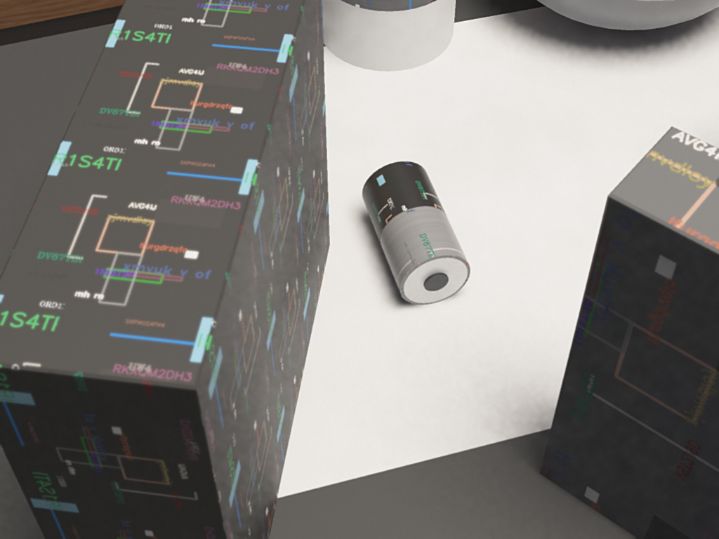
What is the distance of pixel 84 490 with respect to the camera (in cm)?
32.9

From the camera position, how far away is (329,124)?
1.907 feet

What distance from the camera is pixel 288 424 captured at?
0.451 m

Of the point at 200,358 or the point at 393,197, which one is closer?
the point at 200,358

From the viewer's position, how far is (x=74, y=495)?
0.332 meters

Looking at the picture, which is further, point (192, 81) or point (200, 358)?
point (192, 81)

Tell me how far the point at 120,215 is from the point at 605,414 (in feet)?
0.606

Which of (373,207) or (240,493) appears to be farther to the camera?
(373,207)

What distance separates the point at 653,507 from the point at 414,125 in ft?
0.821

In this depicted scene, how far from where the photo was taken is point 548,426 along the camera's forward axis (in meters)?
0.462

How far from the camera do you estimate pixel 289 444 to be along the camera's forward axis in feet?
1.499

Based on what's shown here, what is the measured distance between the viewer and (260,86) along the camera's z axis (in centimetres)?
35.2

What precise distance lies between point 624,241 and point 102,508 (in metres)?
0.176

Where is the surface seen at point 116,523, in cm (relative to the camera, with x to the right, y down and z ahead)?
(-7.5, 7.8, 34.3)

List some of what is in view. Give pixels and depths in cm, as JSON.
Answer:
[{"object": "battery", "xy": [415, 233], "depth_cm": 48.9}]

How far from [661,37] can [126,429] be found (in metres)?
0.439

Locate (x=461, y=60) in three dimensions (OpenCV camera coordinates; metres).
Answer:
(0.057, -0.116, 0.615)

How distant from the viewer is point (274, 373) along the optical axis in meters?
0.400
